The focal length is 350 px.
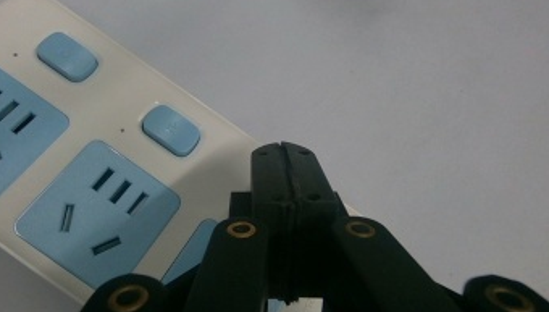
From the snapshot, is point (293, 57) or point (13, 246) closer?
point (13, 246)

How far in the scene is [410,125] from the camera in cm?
18.2

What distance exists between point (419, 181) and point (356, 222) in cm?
10.9

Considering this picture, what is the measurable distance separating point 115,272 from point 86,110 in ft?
0.166

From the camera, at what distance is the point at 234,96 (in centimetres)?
15.7

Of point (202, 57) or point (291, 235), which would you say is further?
point (202, 57)

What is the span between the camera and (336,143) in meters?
0.165

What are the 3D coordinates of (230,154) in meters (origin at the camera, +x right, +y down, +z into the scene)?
(-0.015, -0.001, 0.117)

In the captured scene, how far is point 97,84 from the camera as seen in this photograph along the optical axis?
0.110 m

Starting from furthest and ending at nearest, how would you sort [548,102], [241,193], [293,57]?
[548,102], [293,57], [241,193]

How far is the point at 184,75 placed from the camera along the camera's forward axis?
0.500 feet

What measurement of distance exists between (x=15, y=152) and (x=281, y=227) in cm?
8.1

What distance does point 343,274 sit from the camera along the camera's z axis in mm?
68

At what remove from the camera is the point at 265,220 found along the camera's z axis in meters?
0.078

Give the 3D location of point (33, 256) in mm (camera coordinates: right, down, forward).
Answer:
(-66, 27, 90)

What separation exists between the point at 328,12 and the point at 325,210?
144mm

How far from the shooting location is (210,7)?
168mm

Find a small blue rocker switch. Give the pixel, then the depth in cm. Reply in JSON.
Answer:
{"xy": [171, 128], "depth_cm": 11.2}
